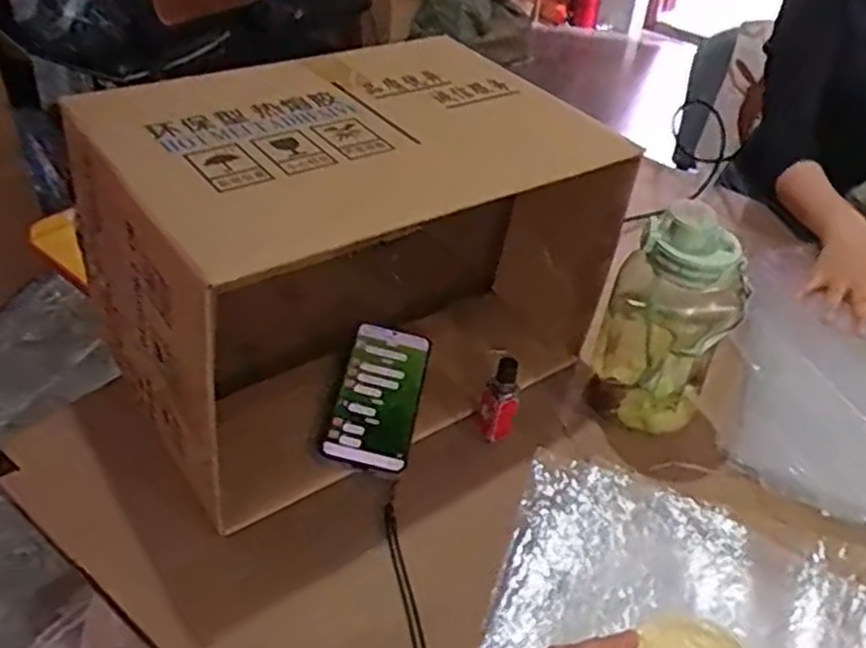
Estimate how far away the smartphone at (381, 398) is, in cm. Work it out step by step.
Opposite edges: (394, 329), (359, 467)
Real span across the view: about 12.9 cm
Span in pixels = sqrt((394 - 359)^2 + (467 - 329)^2) = 142 px
Focal length: about 760 px
Distance from the camera = focal length * real span / span in pixels = 760 * 12.9 / 142 = 69.0 cm
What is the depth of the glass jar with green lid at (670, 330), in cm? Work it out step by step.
Opposite edges: (710, 206), (604, 412)
Real span across the view: about 21.0 cm
Span in pixels = sqrt((710 - 604)^2 + (412 - 206)^2) = 232 px
Distance from the camera = focal length * real span / span in pixels = 760 * 21.0 / 232 = 68.8 cm
